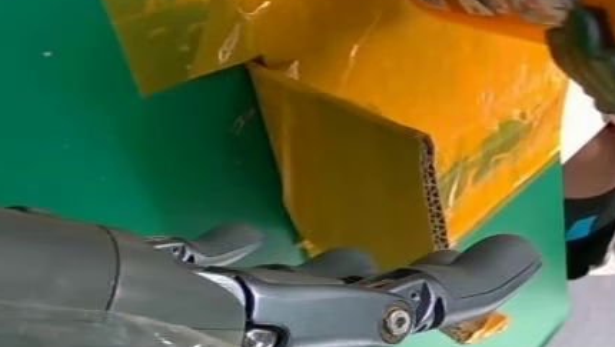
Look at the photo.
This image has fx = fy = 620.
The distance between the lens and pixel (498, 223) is 60.4 cm.
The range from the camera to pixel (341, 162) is 30.4 cm.
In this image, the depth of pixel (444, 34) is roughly 46.6 cm.
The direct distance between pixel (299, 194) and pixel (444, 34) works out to 19.9 cm.
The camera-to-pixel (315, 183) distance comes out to 33.2 cm.
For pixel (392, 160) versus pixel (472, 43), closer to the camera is pixel (392, 160).
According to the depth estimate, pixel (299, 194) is 35.0 cm from the camera.
